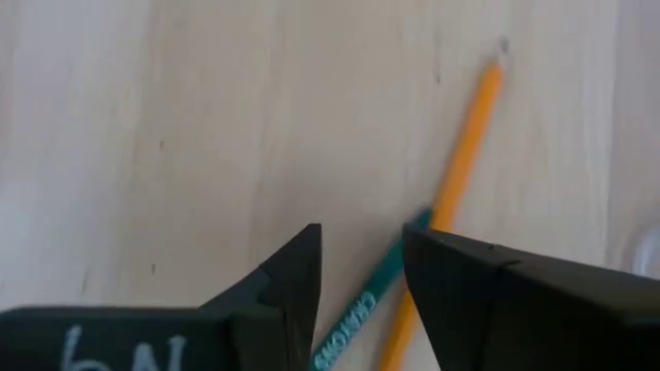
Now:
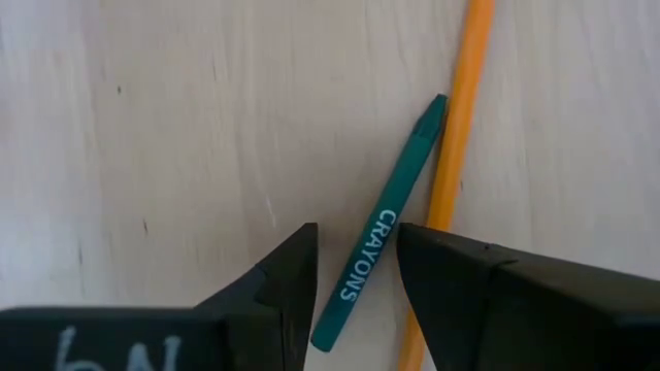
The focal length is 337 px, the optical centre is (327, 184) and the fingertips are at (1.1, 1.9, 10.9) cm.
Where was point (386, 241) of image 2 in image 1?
[363, 324]
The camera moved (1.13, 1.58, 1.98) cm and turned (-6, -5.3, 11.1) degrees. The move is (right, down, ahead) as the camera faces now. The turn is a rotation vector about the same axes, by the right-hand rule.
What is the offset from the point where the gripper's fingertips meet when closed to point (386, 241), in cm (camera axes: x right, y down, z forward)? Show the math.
In image 1: (363, 324)
Lens distortion: small
Without the rotation = (363, 324) rotated by (6, 5.3, -11.1) degrees = (416, 274)
Disparity in y = 274 - 241 = 33 px
Pixels from centre = 274 - 184 = 90 px
Depth = (focal length * move down - pixels from centre * move ahead) / disparity = (337 * 1.58 - 90 * 1.98) / 33 = (532.46 - 178.2) / 33 = 354.26 / 33 = 10.7 cm
Right of the camera = (x - centre x) * depth / focal length = (386 - 327) * 10.7 / 337 = 1.9 cm
Down from the camera = (y - centre y) * depth / focal length = (241 - 184) * 10.7 / 337 = 1.8 cm
From the fingertips = (right, down, depth) - fingertips = (1.9, 1.8, 10.7) - (1.1, 1.9, 10.9) = (0.8, -0.1, -0.2) cm
Between the fingers? yes
